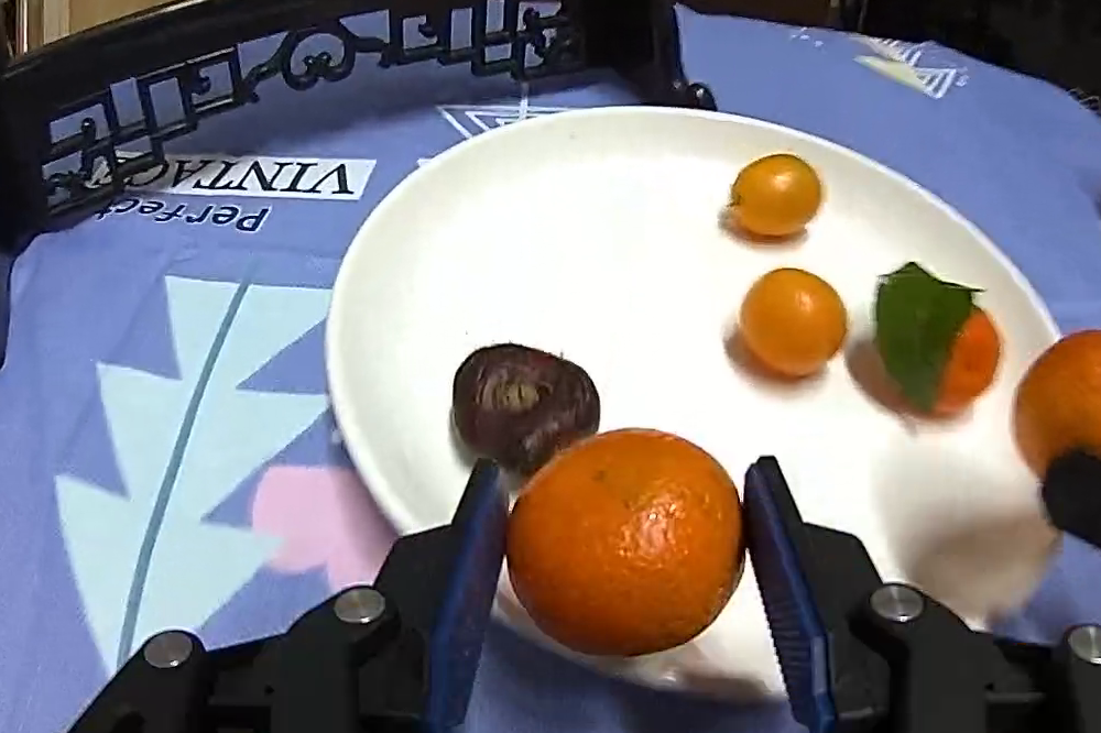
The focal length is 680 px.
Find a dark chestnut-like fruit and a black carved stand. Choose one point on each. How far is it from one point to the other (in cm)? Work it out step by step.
Dark chestnut-like fruit: at (522, 405), depth: about 17.8 cm
Black carved stand: at (287, 70), depth: about 27.8 cm
Difference across the image: about 19.2 cm
Depth difference = 27.8 - 17.8 = 10.0 cm
Total distance = sqrt(difference across the image^2 + depth difference^2) = sqrt(19.2^2 + 10.0^2) = 21.6 cm
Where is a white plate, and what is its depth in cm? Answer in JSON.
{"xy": [553, 201], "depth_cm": 27.5}
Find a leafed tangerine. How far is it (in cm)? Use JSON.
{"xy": [954, 363], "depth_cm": 20.4}
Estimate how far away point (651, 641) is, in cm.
10.3
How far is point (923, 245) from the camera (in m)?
0.28
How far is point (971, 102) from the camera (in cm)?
46.5
